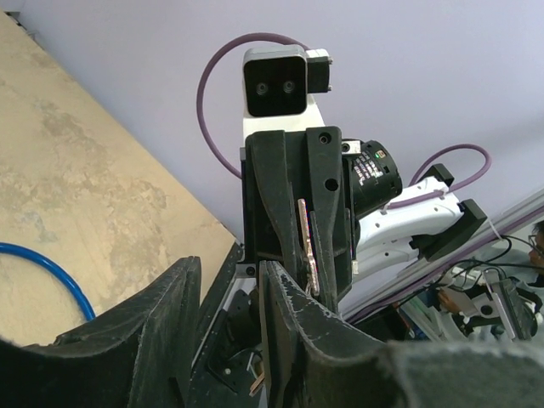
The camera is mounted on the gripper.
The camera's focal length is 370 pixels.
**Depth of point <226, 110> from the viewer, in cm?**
78.0 cm

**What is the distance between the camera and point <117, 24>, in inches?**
29.6 in

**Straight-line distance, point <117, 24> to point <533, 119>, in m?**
0.829 m

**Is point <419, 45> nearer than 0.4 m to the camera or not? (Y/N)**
N

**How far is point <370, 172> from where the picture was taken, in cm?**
31.0 cm

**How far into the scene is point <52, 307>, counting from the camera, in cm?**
43.1 cm

